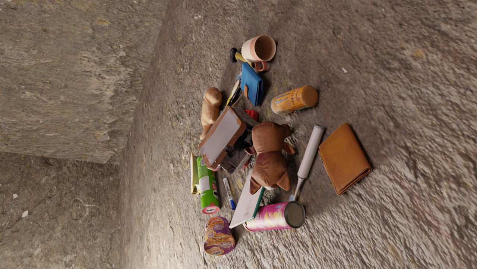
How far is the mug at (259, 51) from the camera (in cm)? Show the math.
Edges: (260, 35), (260, 71)
True size parallel to the image plane ≈ 12.3 cm
Apparent size = 71 − 35 = 36 px
Focal length ≈ 340 px
Distance from the camera = focal length × true size / apparent size = 340 × 12.3 / 36 = 116.2 cm
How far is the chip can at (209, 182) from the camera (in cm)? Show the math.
Edges: (200, 156), (208, 214)
True size parallel to the image plane ≈ 23.4 cm
Apparent size = √((208 − 200)² + (214 − 156)²) = 59 px
Distance from the camera = focal length × true size / apparent size = 340 × 23.4 / 59 = 134.8 cm
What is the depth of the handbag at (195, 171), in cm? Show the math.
Edges: (192, 153), (194, 194)
True size parallel to the image plane ≈ 18.4 cm
Apparent size = √((194 − 192)² + (194 − 153)²) = 41 px
Distance from the camera = focal length × true size / apparent size = 340 × 18.4 / 41 = 152.6 cm
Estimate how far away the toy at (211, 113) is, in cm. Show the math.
Edges: (210, 87), (202, 140)
True size parallel to the image plane ≈ 22.7 cm
Apparent size = √((210 − 202)² + (140 − 87)²) = 54 px
Distance from the camera = focal length × true size / apparent size = 340 × 22.7 / 54 = 142.9 cm
